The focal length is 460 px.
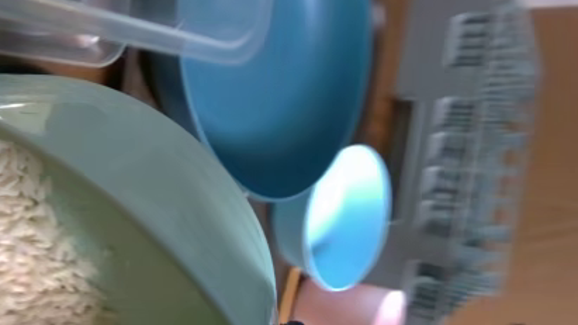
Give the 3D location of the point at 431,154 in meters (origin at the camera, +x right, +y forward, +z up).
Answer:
(0.162, 0.533, 0.009)

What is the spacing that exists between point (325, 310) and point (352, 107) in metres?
0.177

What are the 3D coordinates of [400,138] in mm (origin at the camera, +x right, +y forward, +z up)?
(132, 555, 28)

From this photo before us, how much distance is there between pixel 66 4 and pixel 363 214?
0.309m

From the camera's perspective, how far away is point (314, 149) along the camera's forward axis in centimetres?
33.5

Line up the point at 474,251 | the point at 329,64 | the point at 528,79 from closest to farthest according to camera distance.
1. the point at 329,64
2. the point at 474,251
3. the point at 528,79

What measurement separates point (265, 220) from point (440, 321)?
27.5 centimetres

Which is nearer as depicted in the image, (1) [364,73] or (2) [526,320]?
(1) [364,73]

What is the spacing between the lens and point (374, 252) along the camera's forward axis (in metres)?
0.407

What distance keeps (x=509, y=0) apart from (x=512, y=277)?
645 mm

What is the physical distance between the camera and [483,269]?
873mm

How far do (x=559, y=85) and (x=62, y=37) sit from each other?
1.007 metres

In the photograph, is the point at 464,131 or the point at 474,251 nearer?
the point at 464,131

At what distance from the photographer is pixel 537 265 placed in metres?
0.967

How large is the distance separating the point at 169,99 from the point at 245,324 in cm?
18.7

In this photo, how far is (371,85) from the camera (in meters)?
0.502

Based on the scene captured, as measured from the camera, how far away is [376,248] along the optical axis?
40.9cm

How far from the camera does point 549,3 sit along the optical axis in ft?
3.125

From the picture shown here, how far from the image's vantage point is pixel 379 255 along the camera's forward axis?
549 mm

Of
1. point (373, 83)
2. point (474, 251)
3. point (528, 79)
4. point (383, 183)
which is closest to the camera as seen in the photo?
point (383, 183)

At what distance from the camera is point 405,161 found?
54.6 centimetres

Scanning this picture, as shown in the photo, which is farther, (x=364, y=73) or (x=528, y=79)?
(x=528, y=79)

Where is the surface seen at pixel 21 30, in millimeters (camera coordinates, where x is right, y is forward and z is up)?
(-110, 185, 55)
